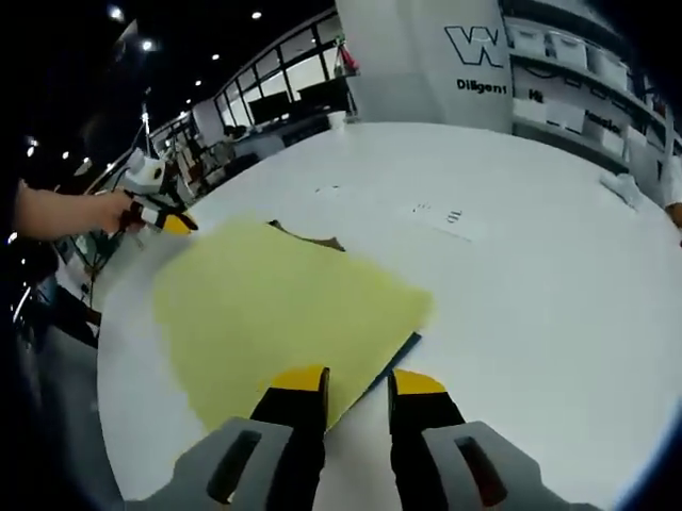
[request] How far off is the template near (396,353) from whoever took this picture?
A: 6.0 inches
B: 2.1 inches
C: 1.3 inches
D: 3.6 inches
[reply] A
[request] How far off is point (522,282) from whoever took this picture?
A: 6.5 inches
B: 13.9 inches
C: 29.8 inches
D: 63.8 inches
[reply] A
[request] How far off is point (227,267) from whoever took this picture?
A: 6.3 inches
B: 10.6 inches
[reply] B
[request] How far off is point (488,274) from whoever took this picture?
A: 4.6 inches
B: 7.2 inches
[reply] B
[request] How far off is point (194,332) from whoever took this picture?
A: 7.9 inches
B: 4.8 inches
C: 3.0 inches
[reply] A
[request] How far off is point (286,270) from whoever took this picture?
A: 5.9 inches
B: 9.3 inches
[reply] B
[request] Given point (223,187) and point (358,190), return the one farther from the camera.
A: point (358,190)
B: point (223,187)
[reply] B
